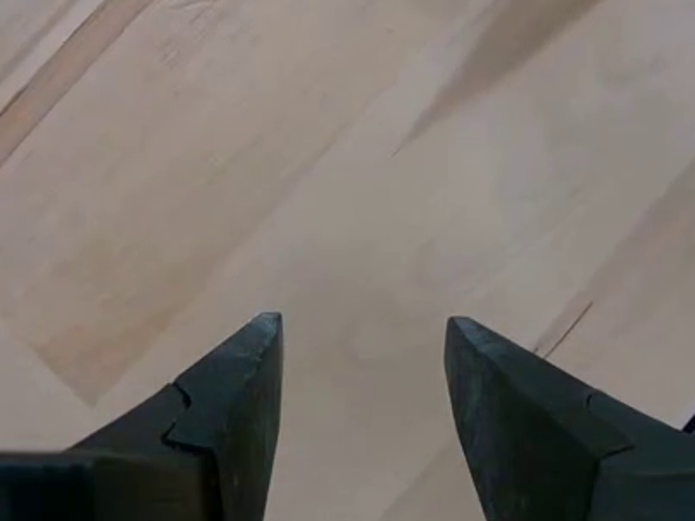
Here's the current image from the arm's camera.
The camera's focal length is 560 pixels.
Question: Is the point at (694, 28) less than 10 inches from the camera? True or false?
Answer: true

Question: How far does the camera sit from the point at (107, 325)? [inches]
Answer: I'd estimate 6.7 inches.

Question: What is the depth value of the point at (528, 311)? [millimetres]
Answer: Looks like 175 millimetres.

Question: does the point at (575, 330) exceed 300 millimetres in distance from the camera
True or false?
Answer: false

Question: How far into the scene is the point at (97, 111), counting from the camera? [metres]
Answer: Somewhere near 0.173 metres.

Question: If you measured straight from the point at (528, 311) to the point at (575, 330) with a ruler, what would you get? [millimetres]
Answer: That's roughly 15 millimetres.

